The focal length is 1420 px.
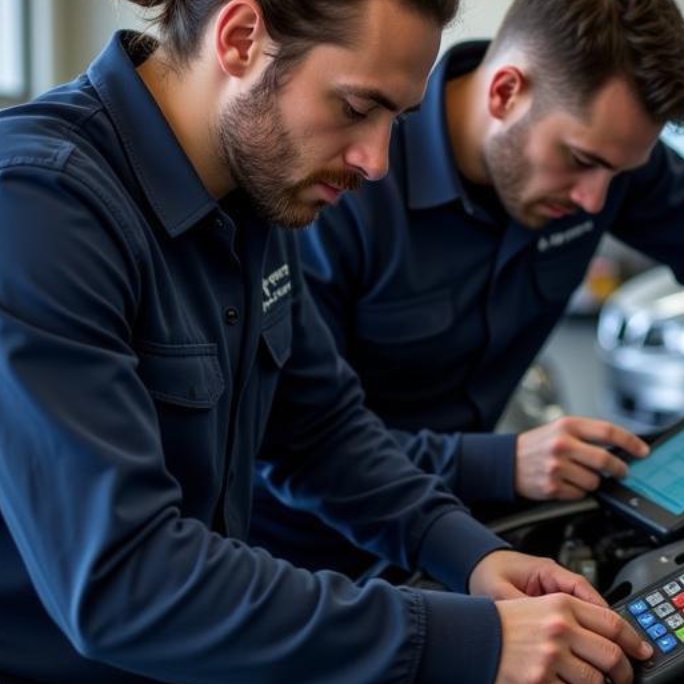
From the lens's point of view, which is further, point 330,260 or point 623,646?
point 330,260

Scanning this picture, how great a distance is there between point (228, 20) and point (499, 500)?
2.64 feet

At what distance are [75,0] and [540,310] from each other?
11.5 meters

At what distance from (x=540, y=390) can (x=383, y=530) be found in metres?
2.83

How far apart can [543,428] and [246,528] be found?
48 centimetres

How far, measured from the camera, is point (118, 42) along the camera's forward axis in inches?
53.6

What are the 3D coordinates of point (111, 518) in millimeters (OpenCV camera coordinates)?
(-170, 131, 1077)

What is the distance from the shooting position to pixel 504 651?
1162mm

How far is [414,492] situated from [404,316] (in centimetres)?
44

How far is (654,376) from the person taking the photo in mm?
4510

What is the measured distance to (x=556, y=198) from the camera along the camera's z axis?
6.44 feet

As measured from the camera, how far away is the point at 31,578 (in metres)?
1.21

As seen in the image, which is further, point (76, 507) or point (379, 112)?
point (379, 112)

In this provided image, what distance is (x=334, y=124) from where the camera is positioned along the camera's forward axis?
128 centimetres

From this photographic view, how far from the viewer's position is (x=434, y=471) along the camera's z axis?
71.5 inches

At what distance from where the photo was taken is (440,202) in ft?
6.55

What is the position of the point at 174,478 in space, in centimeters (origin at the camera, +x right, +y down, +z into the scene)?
(-14, 11, 121)

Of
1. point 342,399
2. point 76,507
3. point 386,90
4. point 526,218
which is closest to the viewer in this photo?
point 76,507

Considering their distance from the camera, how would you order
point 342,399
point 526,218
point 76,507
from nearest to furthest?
point 76,507 < point 342,399 < point 526,218

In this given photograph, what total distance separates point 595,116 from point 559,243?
0.29 metres

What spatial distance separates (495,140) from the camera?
1968 millimetres

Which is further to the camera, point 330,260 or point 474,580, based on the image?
point 330,260

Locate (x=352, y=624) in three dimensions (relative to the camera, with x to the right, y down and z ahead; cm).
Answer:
(1, 22, 113)
